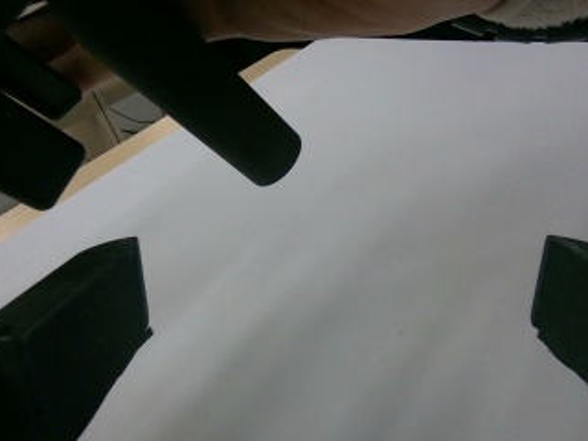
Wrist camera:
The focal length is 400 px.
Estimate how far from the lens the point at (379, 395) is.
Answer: Roughly 19.9 centimetres
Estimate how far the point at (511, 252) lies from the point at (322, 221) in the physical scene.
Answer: Roughly 13.4 centimetres
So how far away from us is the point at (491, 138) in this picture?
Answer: Roughly 36.1 centimetres
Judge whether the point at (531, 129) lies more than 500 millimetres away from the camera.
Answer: No
